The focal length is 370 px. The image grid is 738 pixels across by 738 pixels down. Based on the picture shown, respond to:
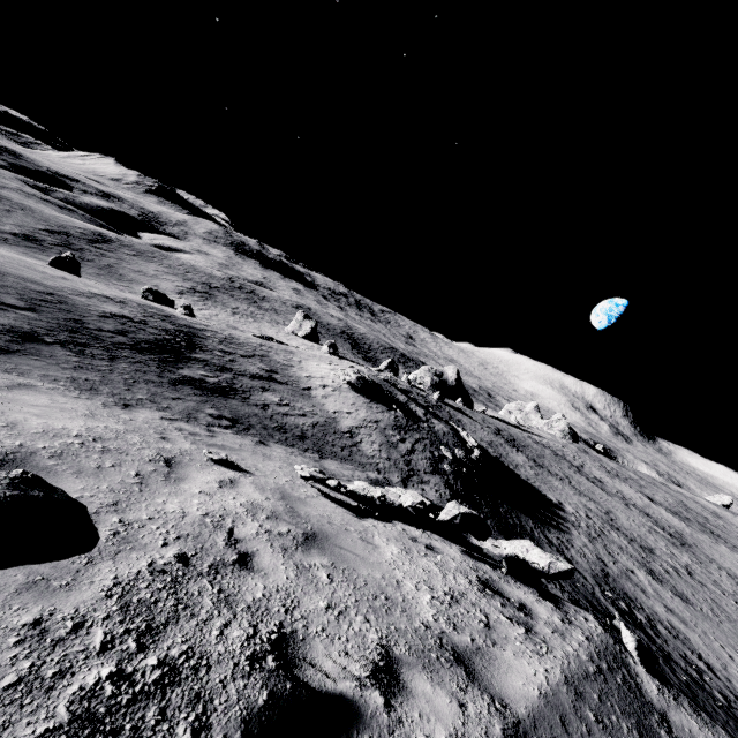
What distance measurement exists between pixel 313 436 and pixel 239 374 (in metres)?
5.78

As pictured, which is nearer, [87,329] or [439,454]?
[87,329]

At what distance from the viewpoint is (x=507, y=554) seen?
8125 millimetres

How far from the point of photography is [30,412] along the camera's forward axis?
20.0ft

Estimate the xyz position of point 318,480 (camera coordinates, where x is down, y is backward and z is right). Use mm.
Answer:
(2514, -8336, -1133)

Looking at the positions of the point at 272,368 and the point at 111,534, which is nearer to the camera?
the point at 111,534

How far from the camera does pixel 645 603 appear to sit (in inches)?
858

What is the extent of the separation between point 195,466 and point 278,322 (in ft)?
231

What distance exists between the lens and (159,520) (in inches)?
185

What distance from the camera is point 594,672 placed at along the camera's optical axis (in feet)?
15.4

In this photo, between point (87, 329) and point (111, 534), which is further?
point (87, 329)

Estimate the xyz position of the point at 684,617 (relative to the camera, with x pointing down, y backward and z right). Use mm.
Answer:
(15268, -22672, 19377)

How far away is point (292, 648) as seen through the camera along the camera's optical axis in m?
3.44

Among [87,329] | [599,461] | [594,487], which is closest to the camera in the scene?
[87,329]

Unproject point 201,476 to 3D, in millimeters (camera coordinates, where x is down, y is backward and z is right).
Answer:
(1890, -6469, -2941)

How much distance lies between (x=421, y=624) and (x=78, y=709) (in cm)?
364

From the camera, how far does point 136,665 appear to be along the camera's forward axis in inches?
108

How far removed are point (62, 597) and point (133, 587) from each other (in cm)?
53

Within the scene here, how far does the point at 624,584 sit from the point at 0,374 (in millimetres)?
31323

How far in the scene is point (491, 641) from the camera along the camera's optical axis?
184 inches

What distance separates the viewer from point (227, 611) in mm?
3592

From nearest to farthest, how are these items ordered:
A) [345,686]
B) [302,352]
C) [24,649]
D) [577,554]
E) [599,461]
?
1. [24,649]
2. [345,686]
3. [577,554]
4. [302,352]
5. [599,461]

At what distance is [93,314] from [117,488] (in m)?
14.5
